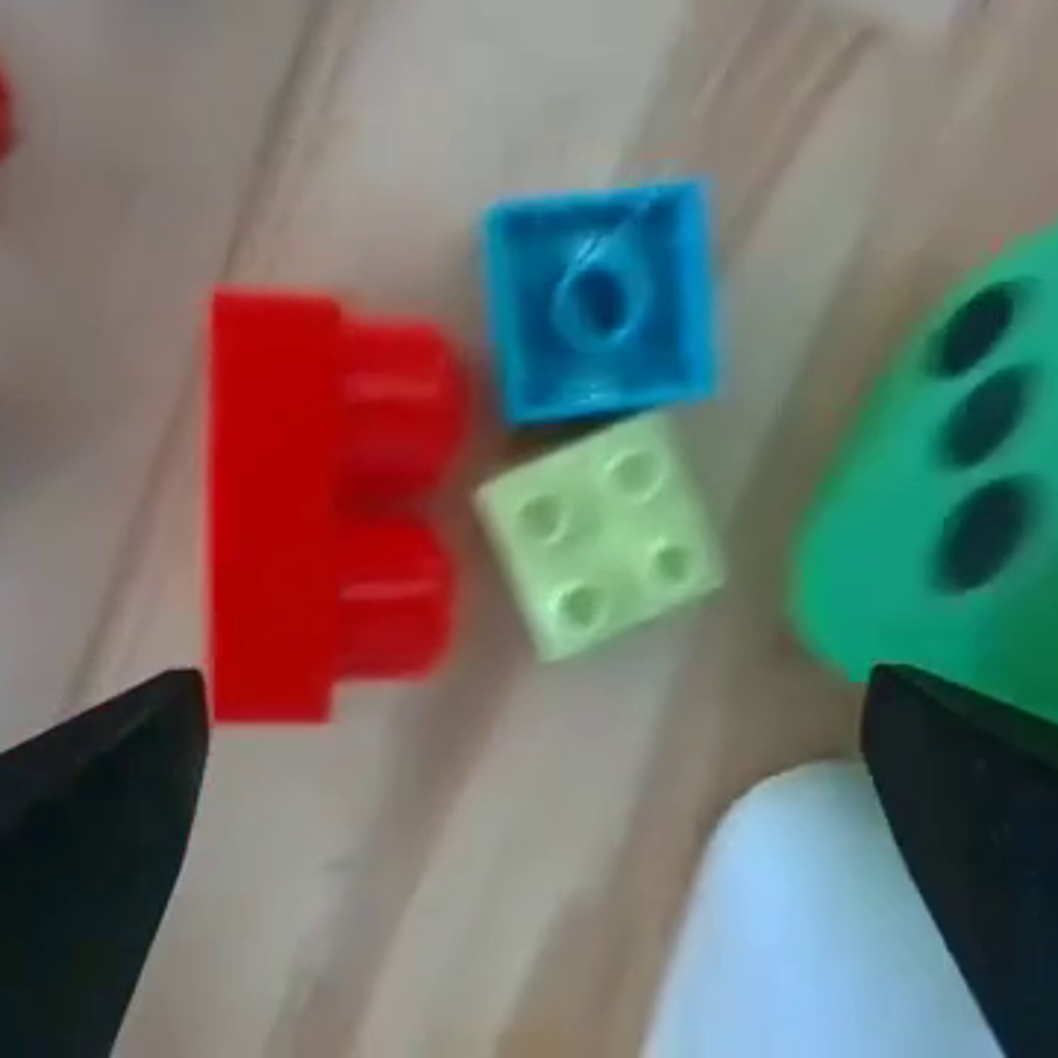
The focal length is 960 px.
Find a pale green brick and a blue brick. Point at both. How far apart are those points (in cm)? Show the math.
Pale green brick: at (601, 539), depth: about 15.0 cm
Blue brick: at (598, 298), depth: about 14.3 cm
Offset in the image plane: about 3.6 cm
Depth offset = 15.0 - 14.3 = 0.7 cm
Straight-line distance = sqrt(offset in the image plane^2 + depth offset^2) = sqrt(3.6^2 + 0.7^2) = 3.7 cm
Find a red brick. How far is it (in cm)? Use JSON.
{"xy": [318, 548], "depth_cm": 13.6}
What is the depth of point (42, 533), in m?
0.164
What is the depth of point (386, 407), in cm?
14.1
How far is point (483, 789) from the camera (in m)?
0.179
